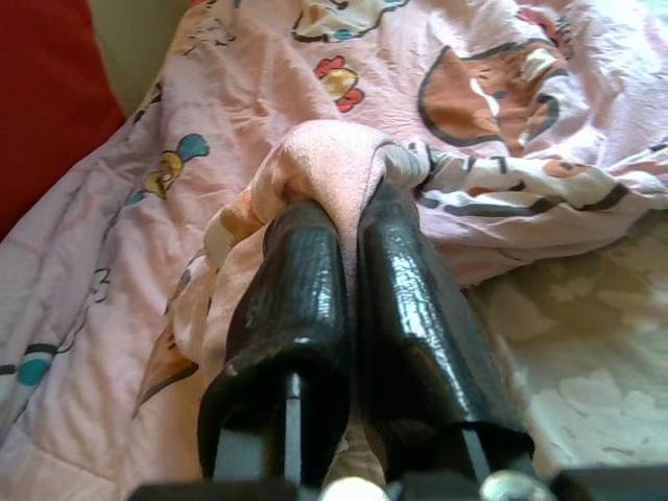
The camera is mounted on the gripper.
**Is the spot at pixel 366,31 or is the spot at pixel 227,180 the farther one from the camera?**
I'd go with the spot at pixel 366,31.

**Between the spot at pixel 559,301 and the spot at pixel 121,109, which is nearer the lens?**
The nearer one is the spot at pixel 559,301.

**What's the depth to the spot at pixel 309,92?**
It's about 566 millimeters away.

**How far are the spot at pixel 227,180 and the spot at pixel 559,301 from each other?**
~385 millimeters

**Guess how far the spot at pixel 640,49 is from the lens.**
Around 431 millimeters.

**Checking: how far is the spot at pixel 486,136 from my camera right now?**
Close to 438 millimeters.

